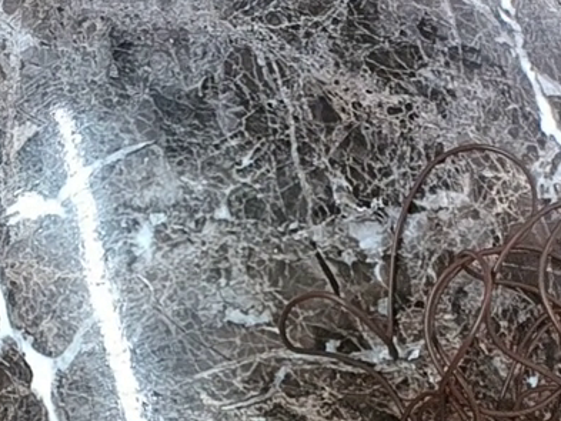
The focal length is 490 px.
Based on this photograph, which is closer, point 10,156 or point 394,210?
point 394,210

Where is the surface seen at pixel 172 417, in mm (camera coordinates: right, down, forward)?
(-36, 72, 157)

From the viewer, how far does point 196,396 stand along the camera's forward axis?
158 mm

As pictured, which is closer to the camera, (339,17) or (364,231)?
(364,231)

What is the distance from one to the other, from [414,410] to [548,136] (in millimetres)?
110

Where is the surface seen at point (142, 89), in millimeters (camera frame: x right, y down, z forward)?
(-56, -50, 190)

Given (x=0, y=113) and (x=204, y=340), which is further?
(x=0, y=113)

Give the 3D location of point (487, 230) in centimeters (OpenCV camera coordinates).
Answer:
(7.2, 0.6, 16.1)

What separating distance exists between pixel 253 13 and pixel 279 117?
0.164 feet

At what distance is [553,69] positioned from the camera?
0.172m

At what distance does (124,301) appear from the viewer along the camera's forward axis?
16.9 cm

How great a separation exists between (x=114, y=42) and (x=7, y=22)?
0.072 m

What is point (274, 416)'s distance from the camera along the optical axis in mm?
154

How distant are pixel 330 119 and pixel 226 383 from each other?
0.100m

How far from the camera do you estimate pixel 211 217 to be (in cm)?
17.3

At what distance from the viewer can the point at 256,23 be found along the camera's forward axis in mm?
191

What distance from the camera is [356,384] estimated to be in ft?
0.505

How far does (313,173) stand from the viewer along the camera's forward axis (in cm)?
17.3

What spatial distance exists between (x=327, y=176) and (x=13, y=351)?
140 mm

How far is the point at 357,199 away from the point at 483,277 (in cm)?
5.2

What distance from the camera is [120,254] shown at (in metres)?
0.174
